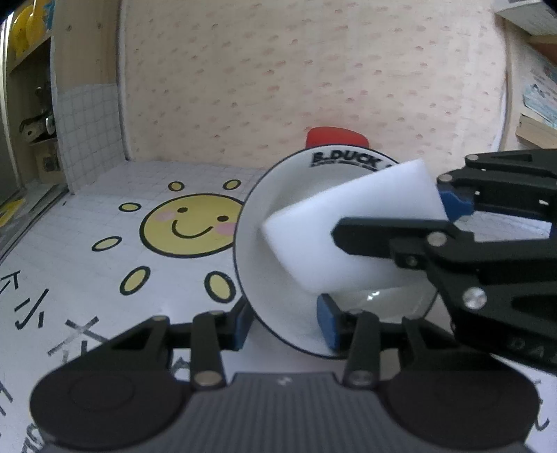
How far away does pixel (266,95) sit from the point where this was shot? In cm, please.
31.5 centimetres.
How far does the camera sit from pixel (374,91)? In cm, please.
27.6 centimetres.
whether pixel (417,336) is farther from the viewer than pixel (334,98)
No.
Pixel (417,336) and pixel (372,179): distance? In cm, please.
5.8 centimetres.
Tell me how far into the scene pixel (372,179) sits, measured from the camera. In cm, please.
9.5 centimetres.
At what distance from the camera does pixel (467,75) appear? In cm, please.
21.9 centimetres.
